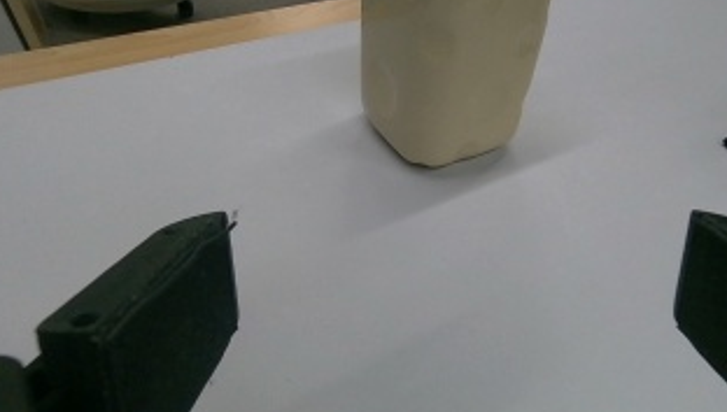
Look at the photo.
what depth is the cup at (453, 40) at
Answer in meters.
Roughly 0.231 meters
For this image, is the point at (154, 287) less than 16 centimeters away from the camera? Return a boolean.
True
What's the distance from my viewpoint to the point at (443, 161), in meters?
Roughly 0.283 meters
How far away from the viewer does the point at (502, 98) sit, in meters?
Roughly 0.269 meters
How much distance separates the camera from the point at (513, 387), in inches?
Roughly 7.7 inches
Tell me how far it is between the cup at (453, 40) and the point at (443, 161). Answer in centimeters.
Roughly 7.4 centimeters
